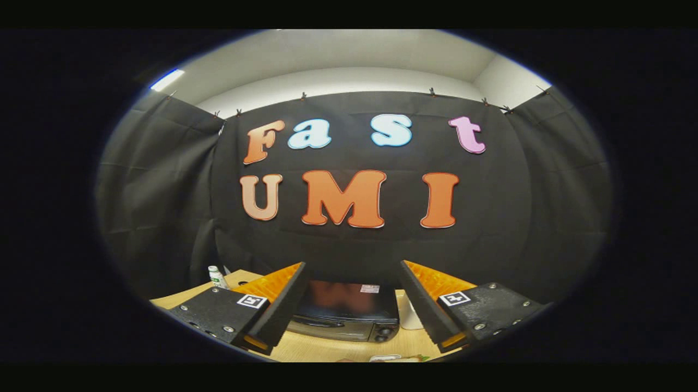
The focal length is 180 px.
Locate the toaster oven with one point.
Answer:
(344,316)

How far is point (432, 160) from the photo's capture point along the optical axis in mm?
729

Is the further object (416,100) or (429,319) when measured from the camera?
(416,100)

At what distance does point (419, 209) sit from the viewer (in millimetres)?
739

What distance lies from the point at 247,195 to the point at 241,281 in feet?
1.804

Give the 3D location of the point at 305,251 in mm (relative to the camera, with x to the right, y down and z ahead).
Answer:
(-239, 271, 828)

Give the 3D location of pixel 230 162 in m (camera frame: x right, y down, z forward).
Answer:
(-0.777, -0.297, 0.909)

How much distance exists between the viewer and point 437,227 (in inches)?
28.50

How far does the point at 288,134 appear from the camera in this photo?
0.849m

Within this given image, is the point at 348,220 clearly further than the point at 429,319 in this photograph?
Yes

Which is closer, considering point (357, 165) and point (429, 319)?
point (429, 319)

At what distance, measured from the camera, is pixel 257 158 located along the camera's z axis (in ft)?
2.892

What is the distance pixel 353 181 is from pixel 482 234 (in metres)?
0.689

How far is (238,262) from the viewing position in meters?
0.916

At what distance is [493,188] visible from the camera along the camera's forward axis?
0.673m

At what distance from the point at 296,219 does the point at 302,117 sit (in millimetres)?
629

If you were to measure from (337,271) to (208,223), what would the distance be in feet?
3.104

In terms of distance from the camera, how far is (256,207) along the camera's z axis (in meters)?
0.880
